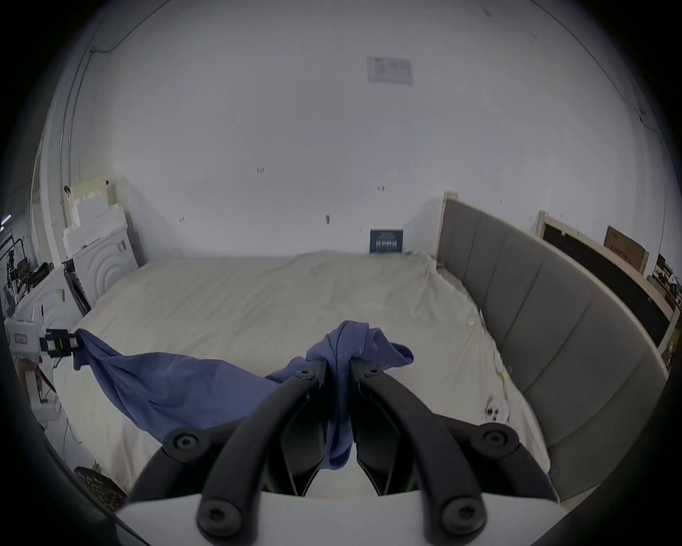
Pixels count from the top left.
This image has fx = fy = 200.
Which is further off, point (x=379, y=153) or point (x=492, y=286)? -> point (x=379, y=153)
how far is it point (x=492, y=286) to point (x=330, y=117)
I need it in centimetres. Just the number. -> 97.5
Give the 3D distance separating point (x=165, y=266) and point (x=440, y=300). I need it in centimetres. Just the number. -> 155.4
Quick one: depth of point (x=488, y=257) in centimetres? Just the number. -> 52.2
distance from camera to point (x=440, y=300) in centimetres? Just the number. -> 63.4
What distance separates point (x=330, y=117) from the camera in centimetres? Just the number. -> 77.7
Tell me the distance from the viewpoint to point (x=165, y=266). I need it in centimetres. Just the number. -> 100.3
